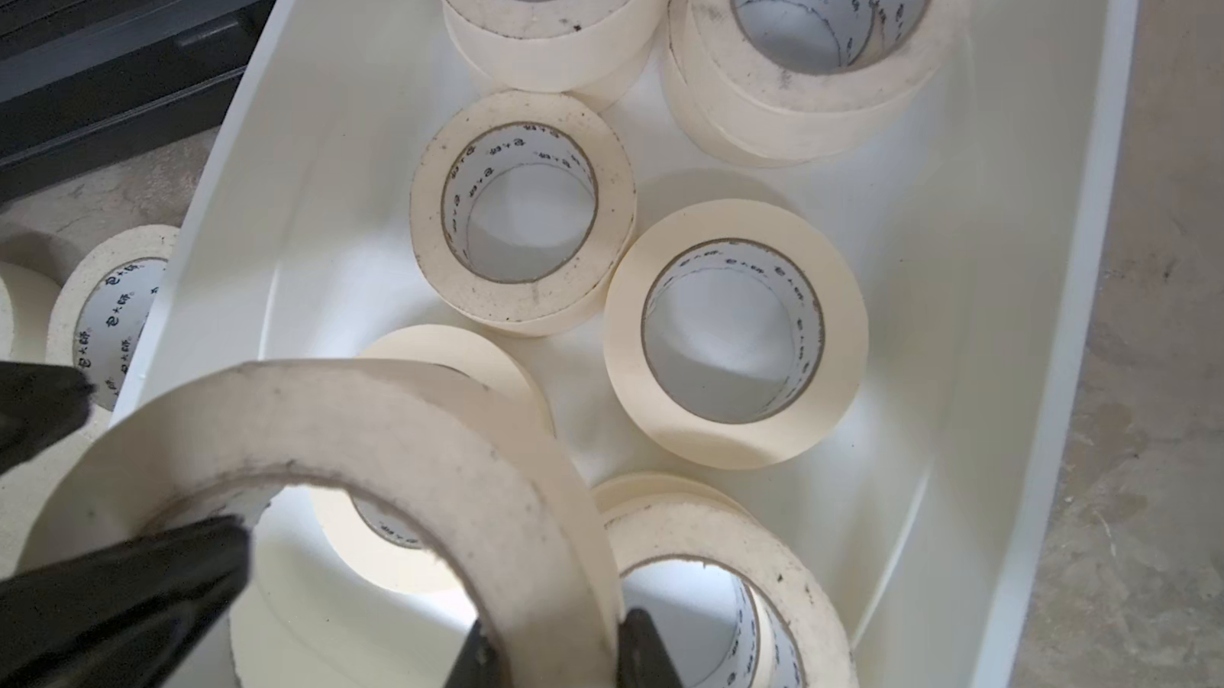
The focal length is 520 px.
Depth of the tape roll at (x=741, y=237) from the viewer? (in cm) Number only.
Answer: 24.0
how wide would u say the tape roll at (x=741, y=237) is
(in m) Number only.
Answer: 0.115
